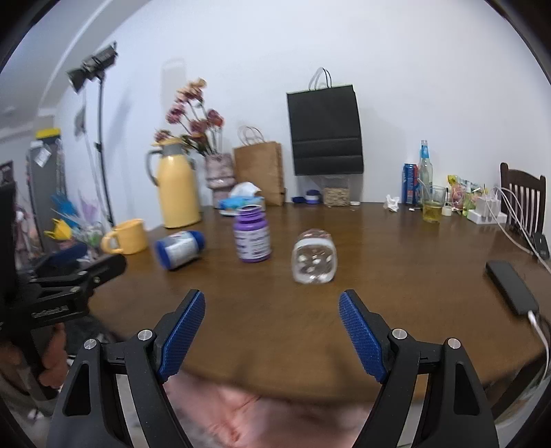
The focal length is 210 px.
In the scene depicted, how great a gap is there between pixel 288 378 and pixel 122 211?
1.648 meters

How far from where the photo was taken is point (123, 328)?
0.221 m

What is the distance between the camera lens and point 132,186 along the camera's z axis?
1.191 meters

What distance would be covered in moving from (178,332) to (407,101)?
969 millimetres

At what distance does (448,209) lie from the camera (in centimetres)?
55.3

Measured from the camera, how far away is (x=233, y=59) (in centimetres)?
73.6

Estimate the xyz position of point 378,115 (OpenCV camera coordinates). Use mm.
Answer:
(419, -465, 668)

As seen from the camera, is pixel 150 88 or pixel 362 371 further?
pixel 150 88

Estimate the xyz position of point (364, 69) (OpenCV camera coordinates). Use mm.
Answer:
(371, -663, 604)

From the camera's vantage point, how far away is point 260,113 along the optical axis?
0.810 metres

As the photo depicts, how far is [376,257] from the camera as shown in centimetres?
36.0

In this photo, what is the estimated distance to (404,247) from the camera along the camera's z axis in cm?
38.2

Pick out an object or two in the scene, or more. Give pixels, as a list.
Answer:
- glass (432, 203)

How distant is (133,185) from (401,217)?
4.895 ft

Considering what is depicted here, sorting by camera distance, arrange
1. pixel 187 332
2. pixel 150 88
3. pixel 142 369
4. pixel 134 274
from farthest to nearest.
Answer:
pixel 150 88, pixel 134 274, pixel 187 332, pixel 142 369

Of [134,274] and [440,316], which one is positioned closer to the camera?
[440,316]

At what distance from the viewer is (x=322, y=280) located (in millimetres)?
305

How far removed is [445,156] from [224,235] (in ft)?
2.993
